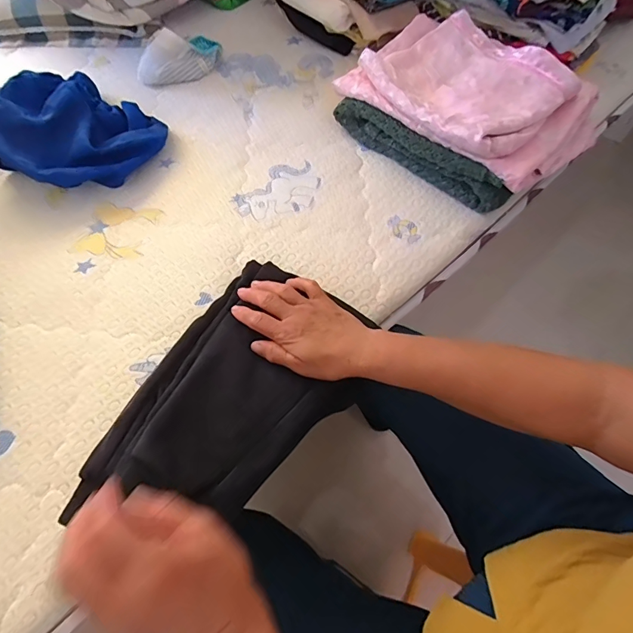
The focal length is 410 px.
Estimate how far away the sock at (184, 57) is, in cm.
78.1
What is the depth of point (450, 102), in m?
0.591
